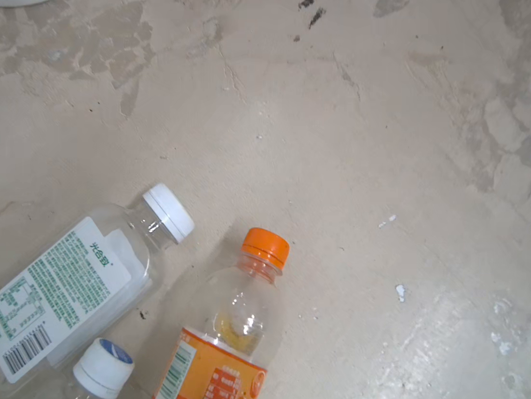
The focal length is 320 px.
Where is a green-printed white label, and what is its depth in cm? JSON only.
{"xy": [74, 277], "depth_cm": 20.7}
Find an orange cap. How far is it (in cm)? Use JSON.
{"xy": [264, 243], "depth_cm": 20.2}
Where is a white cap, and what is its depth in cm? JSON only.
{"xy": [161, 199], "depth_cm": 21.4}
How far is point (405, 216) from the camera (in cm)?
24.2
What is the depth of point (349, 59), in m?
0.278
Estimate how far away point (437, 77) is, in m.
0.268
